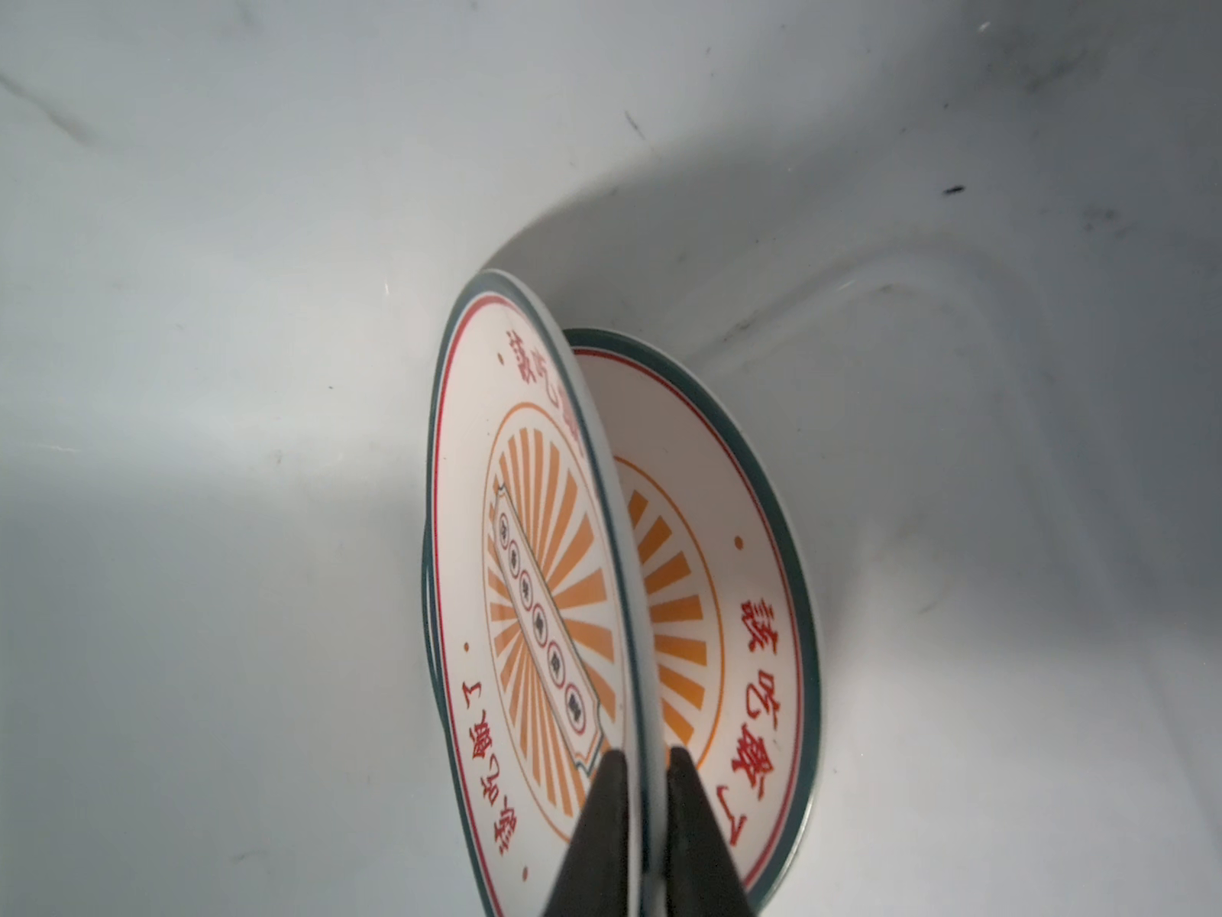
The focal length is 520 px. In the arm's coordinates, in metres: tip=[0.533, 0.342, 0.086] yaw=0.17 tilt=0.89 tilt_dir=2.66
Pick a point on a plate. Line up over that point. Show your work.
Plate: pixel (734, 638)
Going straight down, the gripper lands at: (738, 711)
Gap right in the image ≈ -0.001 m
Gap up in the image ≈ 0.015 m
Image right, in the arm's axes = (cos(yaw), sin(yaw)) = (cos(0.17), sin(0.17)) = (0.986, 0.169)
Image up, in the arm's axes = (-sin(yaw), cos(yaw)) = (-0.169, 0.986)
Move = gap right * image right + gap up * image up = -0.001 * (0.986, 0.169) + 0.015 * (-0.169, 0.986) = (-0.004, 0.015) m
Goal = tip + move = (0.533, 0.342) + (-0.004, 0.015) = (0.529, 0.357) m
Length of the move = sqrt((-0.004)^2 + 0.015^2) = 0.016 m
Lined up already (within 0.02 m)? 0.016 < 0.02, so yes
